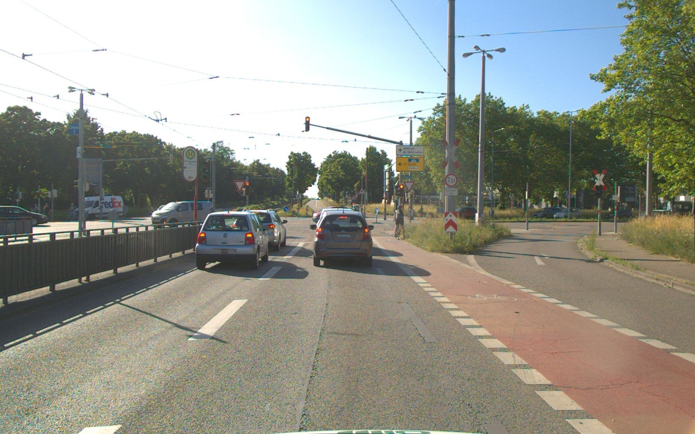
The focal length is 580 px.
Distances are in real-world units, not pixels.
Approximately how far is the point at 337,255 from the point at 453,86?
12220 mm

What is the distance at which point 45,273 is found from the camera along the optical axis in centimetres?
969

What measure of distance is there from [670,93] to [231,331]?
96.7 feet

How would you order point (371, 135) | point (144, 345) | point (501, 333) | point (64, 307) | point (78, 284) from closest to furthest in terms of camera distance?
point (144, 345) → point (501, 333) → point (64, 307) → point (78, 284) → point (371, 135)

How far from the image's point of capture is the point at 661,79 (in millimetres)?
30654

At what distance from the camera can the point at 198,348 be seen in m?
6.37

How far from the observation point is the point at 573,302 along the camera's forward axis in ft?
34.2

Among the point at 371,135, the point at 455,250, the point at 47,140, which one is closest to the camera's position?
the point at 455,250

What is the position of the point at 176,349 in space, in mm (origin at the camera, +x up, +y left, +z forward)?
(-1449, 1973, 6535)

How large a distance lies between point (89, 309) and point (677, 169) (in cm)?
3280

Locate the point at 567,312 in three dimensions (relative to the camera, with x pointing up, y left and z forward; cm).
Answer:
(-150, -339, 926)

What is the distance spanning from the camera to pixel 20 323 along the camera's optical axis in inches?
304

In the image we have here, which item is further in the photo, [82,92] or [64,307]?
[82,92]

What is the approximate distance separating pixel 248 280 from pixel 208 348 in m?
6.48

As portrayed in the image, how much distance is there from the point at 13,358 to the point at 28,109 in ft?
263

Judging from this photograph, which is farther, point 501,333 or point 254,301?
point 254,301

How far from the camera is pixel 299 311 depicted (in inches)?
354

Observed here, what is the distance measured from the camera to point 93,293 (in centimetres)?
1055

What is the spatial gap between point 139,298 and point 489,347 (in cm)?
624

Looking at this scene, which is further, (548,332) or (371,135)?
(371,135)

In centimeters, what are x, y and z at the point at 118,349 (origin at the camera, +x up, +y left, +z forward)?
(-141, 255, 637)

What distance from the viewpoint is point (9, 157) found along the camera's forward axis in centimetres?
7102

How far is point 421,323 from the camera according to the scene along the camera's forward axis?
8.14m
